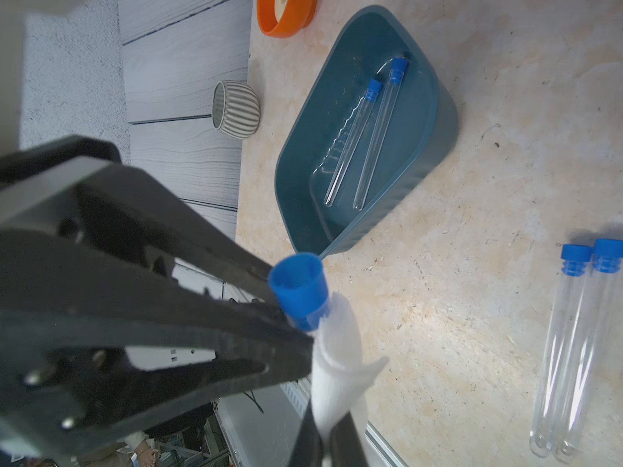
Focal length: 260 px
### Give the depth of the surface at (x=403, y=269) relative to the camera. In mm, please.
294 millimeters or so.

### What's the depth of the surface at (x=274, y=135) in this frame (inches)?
The camera is 20 inches from the surface at (x=274, y=135).

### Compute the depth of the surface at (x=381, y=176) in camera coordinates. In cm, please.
I'd say 31 centimeters.

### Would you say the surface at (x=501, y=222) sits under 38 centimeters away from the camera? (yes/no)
Yes

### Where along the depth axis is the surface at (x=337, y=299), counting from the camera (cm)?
That's 9 centimeters.

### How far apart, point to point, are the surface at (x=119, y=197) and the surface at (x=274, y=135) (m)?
They're about 0.47 meters apart.

